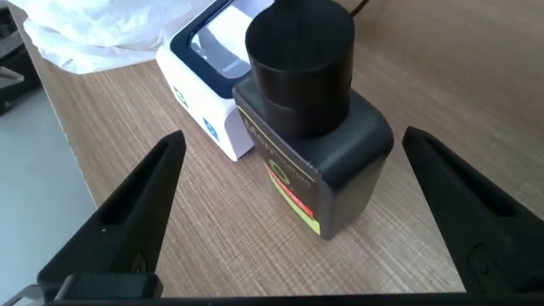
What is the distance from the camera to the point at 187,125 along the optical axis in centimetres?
23.5

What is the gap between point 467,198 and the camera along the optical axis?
3.16 inches

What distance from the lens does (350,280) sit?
6.32 inches

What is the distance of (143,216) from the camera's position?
0.08 metres

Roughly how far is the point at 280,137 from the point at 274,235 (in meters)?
0.10

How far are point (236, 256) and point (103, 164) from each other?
0.14 meters

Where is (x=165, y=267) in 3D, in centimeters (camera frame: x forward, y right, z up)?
(18.4, -6.9, -7.6)

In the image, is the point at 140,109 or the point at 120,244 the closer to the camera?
the point at 120,244

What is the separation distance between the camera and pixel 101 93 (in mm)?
274

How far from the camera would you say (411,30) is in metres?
0.24

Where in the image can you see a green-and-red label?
(287, 180)

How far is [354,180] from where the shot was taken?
96 millimetres

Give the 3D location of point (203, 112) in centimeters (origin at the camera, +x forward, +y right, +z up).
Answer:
(18.8, -4.5, 2.7)

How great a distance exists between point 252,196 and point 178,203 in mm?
56

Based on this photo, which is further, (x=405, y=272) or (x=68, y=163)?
(x=68, y=163)

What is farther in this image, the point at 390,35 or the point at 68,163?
the point at 68,163

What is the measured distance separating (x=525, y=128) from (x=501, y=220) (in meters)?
0.16

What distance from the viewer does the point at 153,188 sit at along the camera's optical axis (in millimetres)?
89
